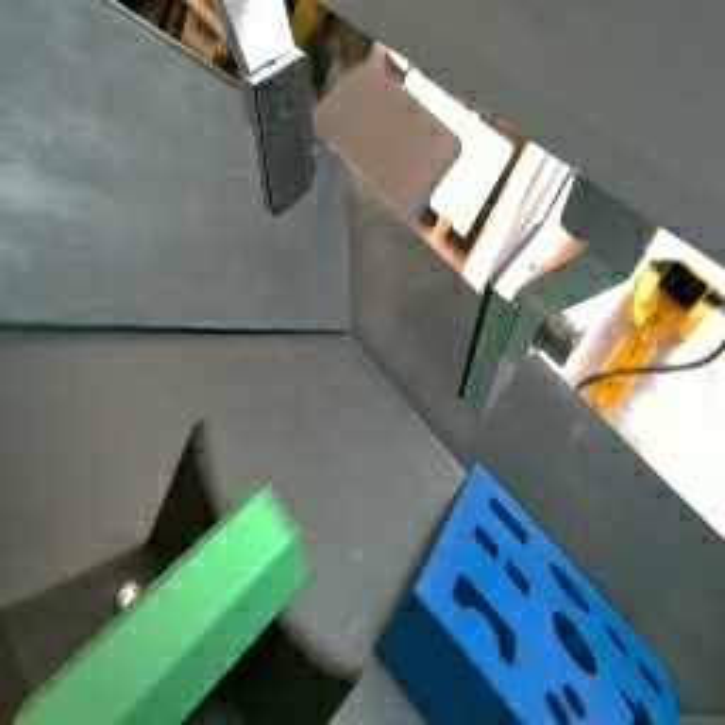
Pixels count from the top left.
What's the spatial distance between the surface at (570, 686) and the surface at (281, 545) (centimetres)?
about 25.7 centimetres

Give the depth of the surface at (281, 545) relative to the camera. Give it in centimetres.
about 17.8 centimetres

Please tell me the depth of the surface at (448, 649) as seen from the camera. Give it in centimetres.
about 27.5 centimetres

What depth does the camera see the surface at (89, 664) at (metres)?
about 0.150 metres

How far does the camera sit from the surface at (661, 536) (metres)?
about 0.492 metres

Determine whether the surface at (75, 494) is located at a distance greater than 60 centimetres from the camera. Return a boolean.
false

